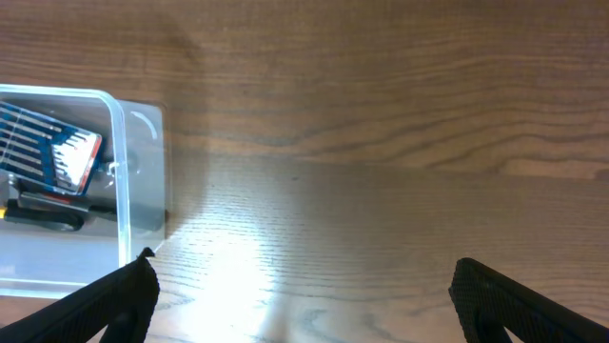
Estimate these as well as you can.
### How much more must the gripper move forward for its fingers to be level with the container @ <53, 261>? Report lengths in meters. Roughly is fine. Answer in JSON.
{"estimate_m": 0.22}

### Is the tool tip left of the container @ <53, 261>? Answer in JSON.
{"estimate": false}

